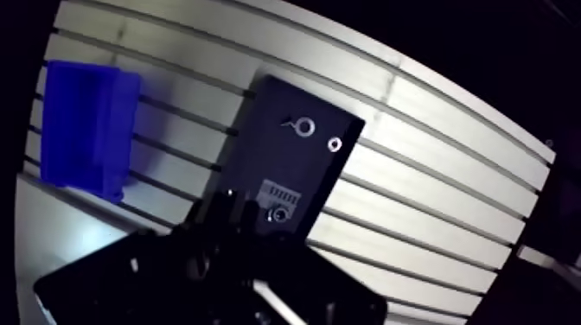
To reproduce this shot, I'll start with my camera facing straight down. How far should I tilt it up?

about 13°

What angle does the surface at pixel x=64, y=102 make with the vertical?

about 8°

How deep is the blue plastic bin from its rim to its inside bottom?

about 7 centimetres

